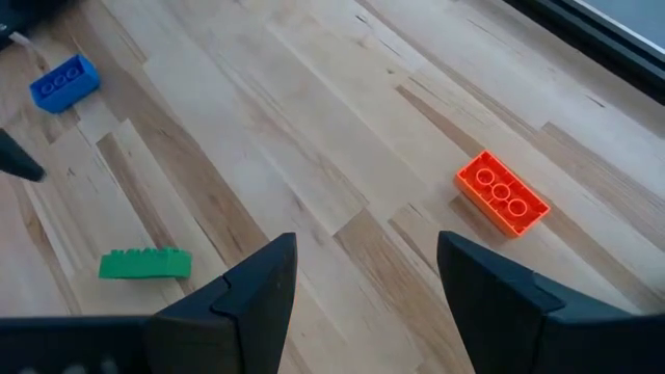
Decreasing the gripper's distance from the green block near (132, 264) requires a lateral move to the left.
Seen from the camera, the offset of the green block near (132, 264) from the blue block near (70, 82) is 5 inches to the right, 7 inches down and 3 inches back.
